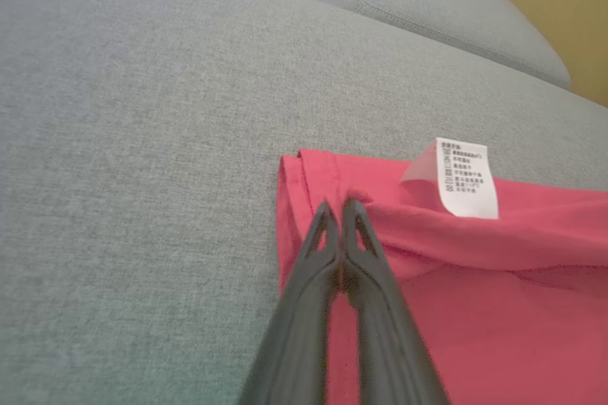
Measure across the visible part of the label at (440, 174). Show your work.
Physical span ~ 3.8 cm
Edge pixels: (408, 169), (494, 184)
Span in the image = sqrt((494 - 408)**2 + (184 - 169)**2) = 87 px
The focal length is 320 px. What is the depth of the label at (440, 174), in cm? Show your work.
Distance = focal length * physical span / span in the image = 320 * 3.8 / 87 = 14.0 cm
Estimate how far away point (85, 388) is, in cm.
9.7
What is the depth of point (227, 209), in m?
0.14
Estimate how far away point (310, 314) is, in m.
0.06
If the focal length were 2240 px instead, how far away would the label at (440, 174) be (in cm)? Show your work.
Distance = focal length * physical span / span in the image = 2240 * 3.8 / 87 = 97.8 cm
